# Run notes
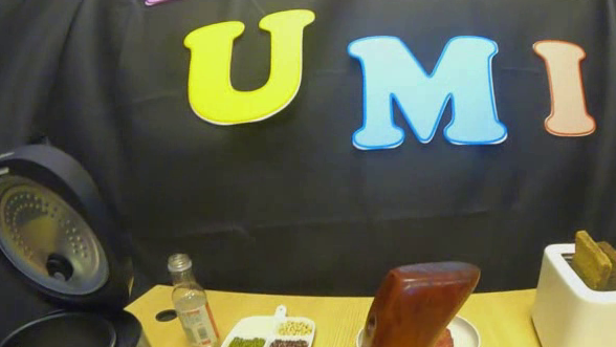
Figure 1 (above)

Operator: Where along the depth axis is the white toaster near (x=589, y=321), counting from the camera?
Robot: about 28.1 cm
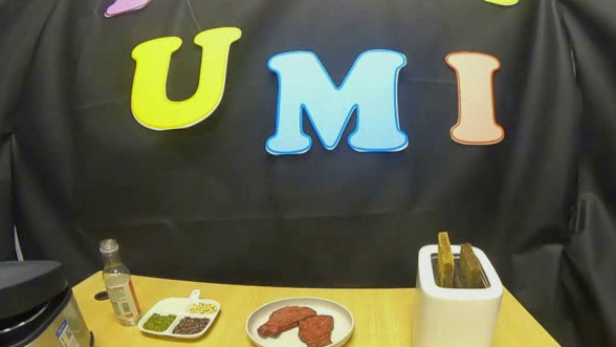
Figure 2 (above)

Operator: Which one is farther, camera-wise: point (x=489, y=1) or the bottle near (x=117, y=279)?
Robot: point (x=489, y=1)
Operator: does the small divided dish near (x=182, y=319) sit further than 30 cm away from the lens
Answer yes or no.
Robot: yes
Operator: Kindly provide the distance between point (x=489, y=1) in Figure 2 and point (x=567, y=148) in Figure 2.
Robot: about 59.0 cm
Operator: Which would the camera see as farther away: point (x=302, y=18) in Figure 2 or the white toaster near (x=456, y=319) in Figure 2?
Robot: point (x=302, y=18) in Figure 2
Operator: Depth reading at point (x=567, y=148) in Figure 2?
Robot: about 77.3 cm
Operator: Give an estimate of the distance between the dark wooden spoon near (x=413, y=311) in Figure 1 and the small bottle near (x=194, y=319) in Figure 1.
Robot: about 53.4 cm
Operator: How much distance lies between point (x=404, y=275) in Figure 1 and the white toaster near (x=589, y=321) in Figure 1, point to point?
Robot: about 41.8 cm
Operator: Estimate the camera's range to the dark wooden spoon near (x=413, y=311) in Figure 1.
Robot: about 8.2 cm
